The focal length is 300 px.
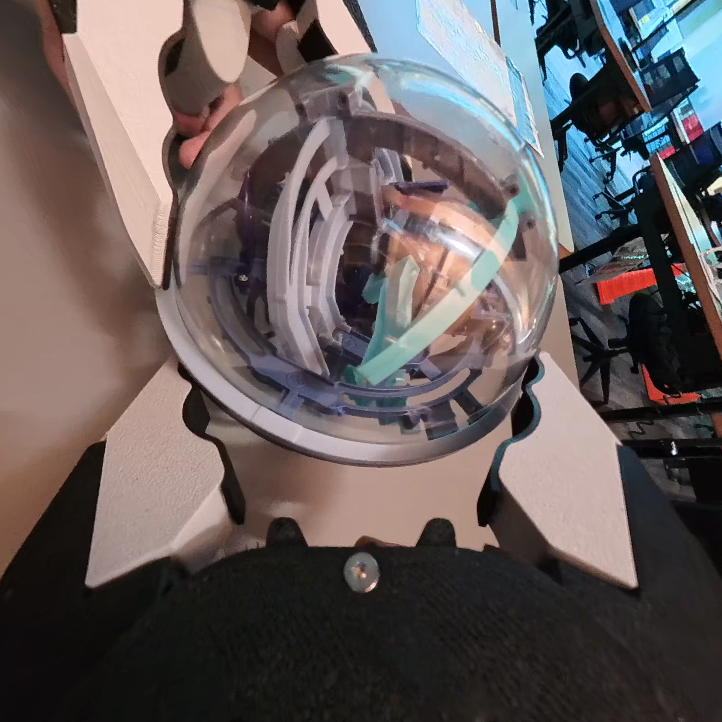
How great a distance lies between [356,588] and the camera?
0.170 ft

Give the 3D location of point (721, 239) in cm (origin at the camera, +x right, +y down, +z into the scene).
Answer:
(401.2, -135.6, 337.5)

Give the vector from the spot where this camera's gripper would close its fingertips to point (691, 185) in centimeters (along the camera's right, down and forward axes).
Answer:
(319.0, -167.4, 276.9)

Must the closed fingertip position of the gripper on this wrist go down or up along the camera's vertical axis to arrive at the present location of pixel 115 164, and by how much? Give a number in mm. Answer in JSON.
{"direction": "up", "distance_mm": 43}

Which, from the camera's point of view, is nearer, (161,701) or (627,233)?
(161,701)

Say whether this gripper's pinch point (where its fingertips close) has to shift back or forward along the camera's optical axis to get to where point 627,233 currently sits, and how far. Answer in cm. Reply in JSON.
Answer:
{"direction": "forward", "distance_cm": 158.9}

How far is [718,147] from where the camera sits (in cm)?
276.7

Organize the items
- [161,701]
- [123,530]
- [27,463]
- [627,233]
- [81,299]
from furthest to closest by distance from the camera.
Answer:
[627,233] > [81,299] > [27,463] > [123,530] > [161,701]

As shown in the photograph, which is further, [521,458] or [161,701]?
[521,458]

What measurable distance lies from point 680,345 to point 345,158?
1.725 m

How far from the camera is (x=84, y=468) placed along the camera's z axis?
0.231ft

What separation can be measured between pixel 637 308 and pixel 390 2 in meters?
2.151

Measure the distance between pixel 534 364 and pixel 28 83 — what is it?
0.926 ft

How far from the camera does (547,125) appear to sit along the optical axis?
0.604 metres

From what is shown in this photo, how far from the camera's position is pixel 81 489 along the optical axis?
0.066m

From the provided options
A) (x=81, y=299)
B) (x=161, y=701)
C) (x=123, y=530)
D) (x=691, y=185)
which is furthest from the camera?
(x=691, y=185)

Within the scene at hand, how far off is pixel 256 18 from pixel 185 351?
0.166m

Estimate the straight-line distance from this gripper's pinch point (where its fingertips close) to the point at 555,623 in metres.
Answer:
0.124

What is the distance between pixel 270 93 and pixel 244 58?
6.6 cm

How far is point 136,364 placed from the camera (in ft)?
0.505

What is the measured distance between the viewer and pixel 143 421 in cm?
8.3

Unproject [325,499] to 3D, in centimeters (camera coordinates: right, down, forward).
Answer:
(-2.2, 8.7, 19.1)

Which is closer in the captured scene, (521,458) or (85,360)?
(521,458)

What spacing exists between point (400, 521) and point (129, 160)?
0.777 ft

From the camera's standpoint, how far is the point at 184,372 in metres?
0.104

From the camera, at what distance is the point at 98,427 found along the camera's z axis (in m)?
0.140

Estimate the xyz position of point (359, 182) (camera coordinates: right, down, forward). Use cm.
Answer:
(-0.1, -5.4, 9.2)
